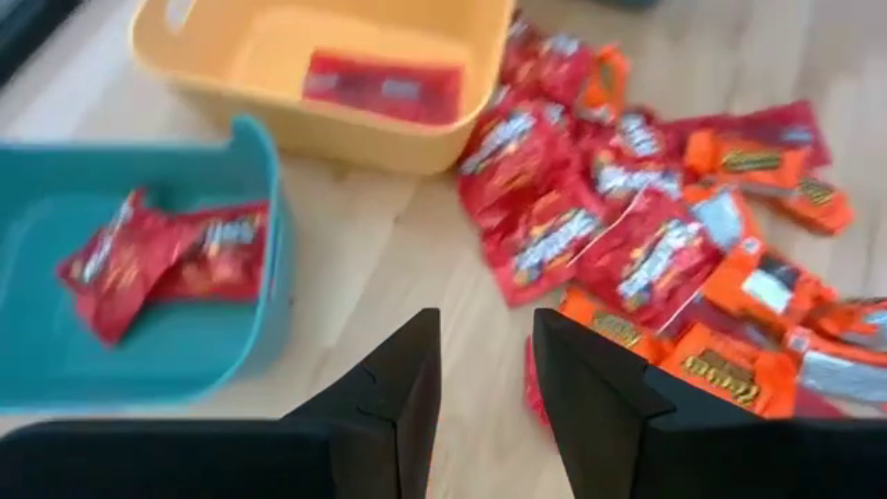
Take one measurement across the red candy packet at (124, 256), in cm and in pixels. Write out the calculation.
Actual size ≈ 7.2 cm
Opposite edges: (80, 315), (158, 214)
Apparent size = √((158 - 80)² + (315 - 214)²) = 128 px
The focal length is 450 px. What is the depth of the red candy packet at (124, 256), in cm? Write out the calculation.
Depth = focal length · actual size / apparent size = 450 · 7.2 / 128 = 25.3 cm
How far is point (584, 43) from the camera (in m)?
0.334
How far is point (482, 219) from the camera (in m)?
0.298
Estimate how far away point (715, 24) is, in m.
0.369
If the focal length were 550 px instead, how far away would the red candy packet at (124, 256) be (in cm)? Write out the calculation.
Depth = focal length · actual size / apparent size = 550 · 7.2 / 128 = 30.9 cm
